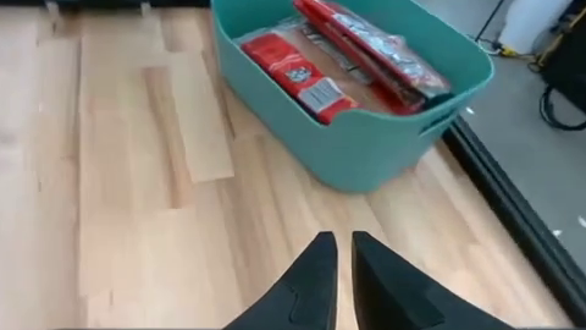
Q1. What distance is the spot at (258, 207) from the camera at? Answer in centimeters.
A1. 36.2 cm

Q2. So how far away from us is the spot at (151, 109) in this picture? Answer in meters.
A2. 0.419 m

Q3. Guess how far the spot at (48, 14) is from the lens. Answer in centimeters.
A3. 49.5 cm

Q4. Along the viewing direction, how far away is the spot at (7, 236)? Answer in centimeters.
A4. 30.7 cm

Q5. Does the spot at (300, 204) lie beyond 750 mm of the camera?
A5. No

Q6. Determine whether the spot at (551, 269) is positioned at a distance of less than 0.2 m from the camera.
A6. No

